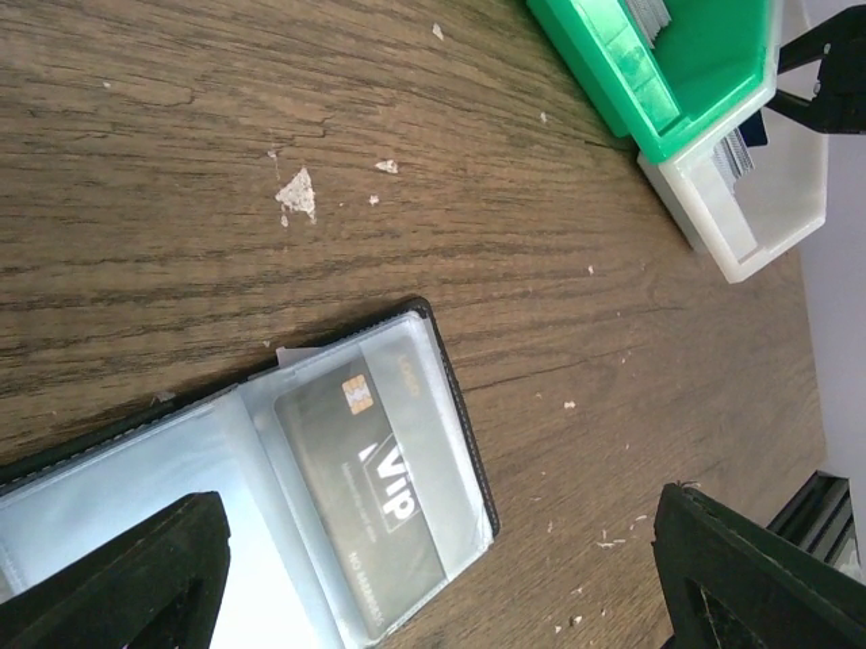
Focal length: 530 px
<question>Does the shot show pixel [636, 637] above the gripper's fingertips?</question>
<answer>no</answer>
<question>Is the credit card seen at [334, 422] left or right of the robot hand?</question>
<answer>left</answer>
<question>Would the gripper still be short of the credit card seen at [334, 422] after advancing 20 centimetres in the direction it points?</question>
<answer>no</answer>
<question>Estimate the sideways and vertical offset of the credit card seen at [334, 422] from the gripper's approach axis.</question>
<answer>left by 3.3 centimetres, down by 2.4 centimetres</answer>
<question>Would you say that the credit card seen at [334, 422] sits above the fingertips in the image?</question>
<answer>yes</answer>
